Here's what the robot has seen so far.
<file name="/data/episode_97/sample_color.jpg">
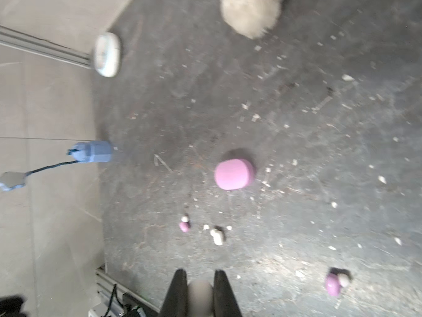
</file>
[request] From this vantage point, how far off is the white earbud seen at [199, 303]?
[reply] Looks like 85 mm.
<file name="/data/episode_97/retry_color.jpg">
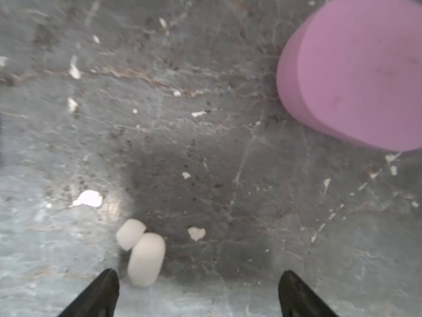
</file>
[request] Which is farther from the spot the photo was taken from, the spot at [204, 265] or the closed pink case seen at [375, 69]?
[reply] I'd go with the spot at [204, 265].
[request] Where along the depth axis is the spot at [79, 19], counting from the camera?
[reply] It's 79 mm away.
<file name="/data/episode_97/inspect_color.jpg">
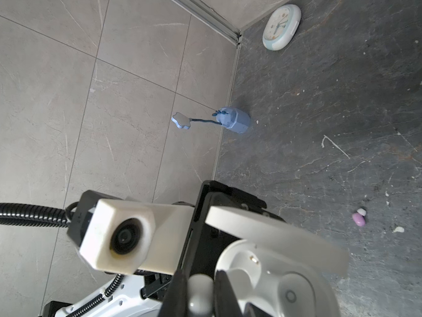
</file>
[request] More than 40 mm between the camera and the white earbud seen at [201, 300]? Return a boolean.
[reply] true
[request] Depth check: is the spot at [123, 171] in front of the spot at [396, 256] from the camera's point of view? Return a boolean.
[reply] false
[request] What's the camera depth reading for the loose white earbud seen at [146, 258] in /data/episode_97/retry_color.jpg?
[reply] It's about 89 mm away.
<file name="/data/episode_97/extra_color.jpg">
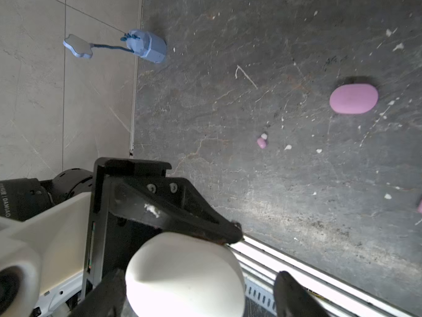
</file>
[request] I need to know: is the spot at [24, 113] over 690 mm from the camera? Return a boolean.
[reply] false
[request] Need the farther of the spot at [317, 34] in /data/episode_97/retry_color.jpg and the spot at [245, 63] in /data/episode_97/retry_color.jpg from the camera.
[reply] The spot at [245, 63] in /data/episode_97/retry_color.jpg is more distant.
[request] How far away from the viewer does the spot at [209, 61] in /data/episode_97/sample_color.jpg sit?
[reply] That's 357 mm.
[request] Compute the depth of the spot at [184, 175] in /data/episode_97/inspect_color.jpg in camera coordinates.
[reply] About 752 mm.
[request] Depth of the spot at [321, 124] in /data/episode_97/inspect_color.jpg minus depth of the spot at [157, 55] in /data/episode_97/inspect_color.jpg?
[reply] About -213 mm.
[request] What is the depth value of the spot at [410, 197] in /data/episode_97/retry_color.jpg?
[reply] I'd say 105 mm.
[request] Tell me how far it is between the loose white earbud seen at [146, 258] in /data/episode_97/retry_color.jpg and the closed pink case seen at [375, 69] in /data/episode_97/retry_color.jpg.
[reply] Estimated: 106 mm.
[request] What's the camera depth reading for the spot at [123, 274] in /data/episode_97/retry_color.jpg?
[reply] The depth is 99 mm.
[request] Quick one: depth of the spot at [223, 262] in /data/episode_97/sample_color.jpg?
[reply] I'd estimate 349 mm.
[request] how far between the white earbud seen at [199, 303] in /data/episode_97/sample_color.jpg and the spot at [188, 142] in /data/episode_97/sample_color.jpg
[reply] I get 325 mm.
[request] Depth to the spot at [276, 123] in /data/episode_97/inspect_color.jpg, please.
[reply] Somewhere near 558 mm.
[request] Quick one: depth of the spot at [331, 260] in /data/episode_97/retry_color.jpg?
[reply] 108 mm, roughly.
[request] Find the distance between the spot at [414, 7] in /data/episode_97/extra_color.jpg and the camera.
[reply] It's about 302 mm away.
